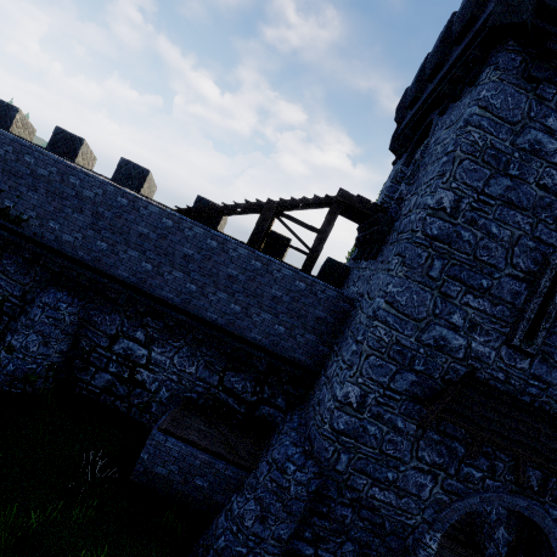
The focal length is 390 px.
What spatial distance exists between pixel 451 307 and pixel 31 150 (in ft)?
42.4

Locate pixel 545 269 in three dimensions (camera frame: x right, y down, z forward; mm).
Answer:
(6067, -211, 8492)

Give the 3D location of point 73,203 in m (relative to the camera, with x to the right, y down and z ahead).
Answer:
(-6.25, -2.31, 12.27)

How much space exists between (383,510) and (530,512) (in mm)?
3359

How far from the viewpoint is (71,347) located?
505 inches

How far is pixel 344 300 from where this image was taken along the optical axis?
39.2ft

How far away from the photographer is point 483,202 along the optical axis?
8.59 metres

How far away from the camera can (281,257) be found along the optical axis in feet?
53.4

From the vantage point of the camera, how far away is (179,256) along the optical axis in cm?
1217

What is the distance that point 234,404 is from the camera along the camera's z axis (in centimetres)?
1277

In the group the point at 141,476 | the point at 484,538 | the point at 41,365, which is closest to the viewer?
the point at 141,476

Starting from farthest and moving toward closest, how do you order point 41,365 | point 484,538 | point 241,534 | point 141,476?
1. point 484,538
2. point 41,365
3. point 141,476
4. point 241,534

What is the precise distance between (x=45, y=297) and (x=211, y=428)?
21.0ft

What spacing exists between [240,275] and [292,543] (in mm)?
7002

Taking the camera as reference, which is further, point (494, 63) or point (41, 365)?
point (41, 365)

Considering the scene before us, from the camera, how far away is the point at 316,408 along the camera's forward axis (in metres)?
10.3

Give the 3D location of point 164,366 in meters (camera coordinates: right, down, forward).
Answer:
(-3.63, 2.83, 12.84)

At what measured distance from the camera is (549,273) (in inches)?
333

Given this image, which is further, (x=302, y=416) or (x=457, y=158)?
(x=302, y=416)

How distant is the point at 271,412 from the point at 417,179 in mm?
8527

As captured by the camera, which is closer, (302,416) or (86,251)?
(302,416)

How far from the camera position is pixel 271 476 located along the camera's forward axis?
8.92m

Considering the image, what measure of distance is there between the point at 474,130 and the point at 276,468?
353 inches
